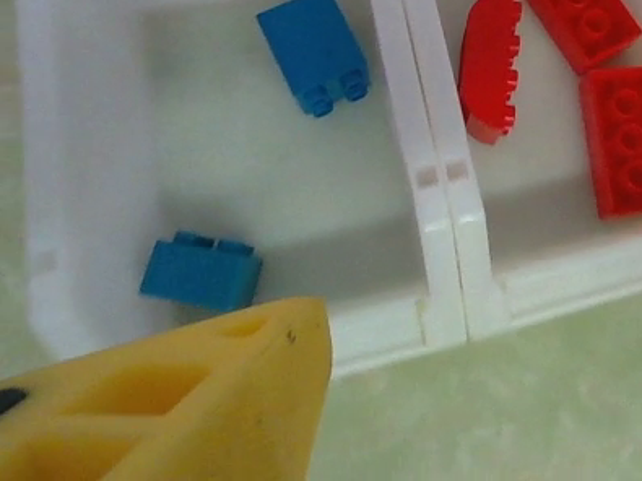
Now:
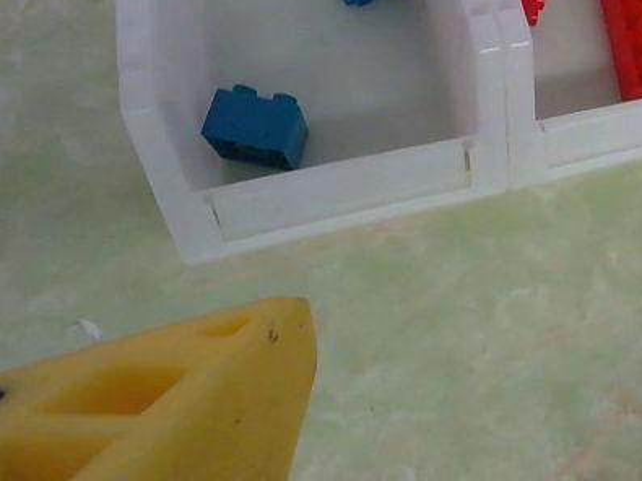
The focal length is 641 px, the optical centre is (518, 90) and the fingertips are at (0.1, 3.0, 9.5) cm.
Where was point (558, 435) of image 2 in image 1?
out of view
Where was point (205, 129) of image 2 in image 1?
[143, 287]
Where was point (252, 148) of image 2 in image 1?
[194, 306]
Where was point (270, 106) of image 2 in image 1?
[213, 258]
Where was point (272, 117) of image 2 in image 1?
[214, 272]
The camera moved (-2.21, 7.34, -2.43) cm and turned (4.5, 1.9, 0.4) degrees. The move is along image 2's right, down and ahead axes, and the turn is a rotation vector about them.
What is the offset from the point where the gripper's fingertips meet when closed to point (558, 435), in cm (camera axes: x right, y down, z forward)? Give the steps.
Same point in image 1: out of view, so can't triangulate
Estimated depth ≈ 25.0 cm
Right of the camera = (x - centre x) * depth / focal length = (558 - 518) * 25.0 / 641 = 1.6 cm
Down from the camera = (y - centre y) * depth / focal length = (435 - 90) * 25.0 / 641 = 13.5 cm
Offset = (right, down, depth) - fingertips = (1.6, 13.5, 25.0) - (0.1, 3.0, 9.5) = (1.5, 10.5, 15.5) cm
Is that point where the fingertips would close? no
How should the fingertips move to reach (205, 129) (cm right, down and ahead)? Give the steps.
Same point in image 1: (143, 287)
Lens distortion: small
With the camera's turn undone = (143, 287) rotated by (-4.5, -1.9, -0.4) degrees = (104, 351)
Shift in y = 351 - 129 = 222 px
Pixels from centre = 351 - 90 = 261 px
Depth = (focal length * move down - pixels from centre * move ahead) / shift = (641 * 7.34 - 261 * (-2.43)) / 222 = (4704.94 - (-634.23)) / 222 = 5339.17 / 222 = 24.1 cm
Right of the camera = (x - centre x) * depth / focal length = (205 - 518) * 24.1 / 641 = -11.8 cm
Down from the camera = (y - centre y) * depth / focal length = (129 - 90) * 24.1 / 641 = 1.5 cm
Offset = (right, down, depth) - fingertips = (-11.8, 1.5, 24.1) - (0.1, 3.0, 9.5) = (-11.9, -1.5, 14.6) cm
Is that point where the fingertips would close? no
